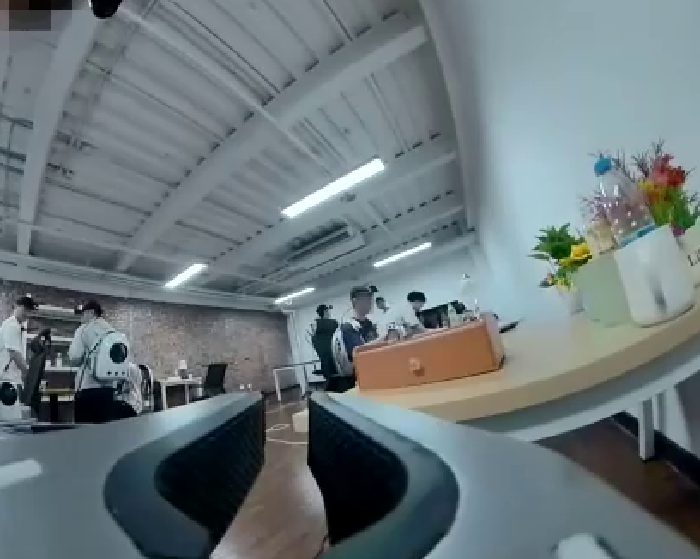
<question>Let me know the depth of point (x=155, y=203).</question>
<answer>2.77m.</answer>
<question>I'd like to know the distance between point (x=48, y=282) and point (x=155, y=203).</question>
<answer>2.75m.</answer>
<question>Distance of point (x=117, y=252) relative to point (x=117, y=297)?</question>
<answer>1.04m.</answer>
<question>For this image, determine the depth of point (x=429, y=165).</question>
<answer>3.31m.</answer>
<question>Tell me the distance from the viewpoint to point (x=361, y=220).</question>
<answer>4.88m.</answer>
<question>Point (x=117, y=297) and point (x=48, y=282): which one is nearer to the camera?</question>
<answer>Point (x=48, y=282).</answer>
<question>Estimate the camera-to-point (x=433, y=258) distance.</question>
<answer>5.66m.</answer>
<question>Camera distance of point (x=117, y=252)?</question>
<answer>3.41m.</answer>
